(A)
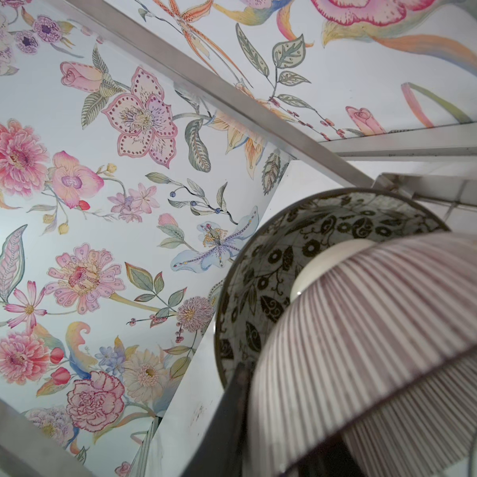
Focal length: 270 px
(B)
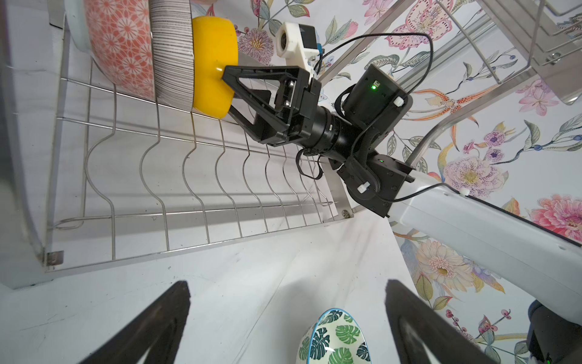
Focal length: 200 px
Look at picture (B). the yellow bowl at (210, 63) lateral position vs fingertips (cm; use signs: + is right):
-8
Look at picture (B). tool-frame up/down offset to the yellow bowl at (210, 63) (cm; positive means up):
+9
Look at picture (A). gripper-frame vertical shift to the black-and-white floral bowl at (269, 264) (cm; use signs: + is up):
+1
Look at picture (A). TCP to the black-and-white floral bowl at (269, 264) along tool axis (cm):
5
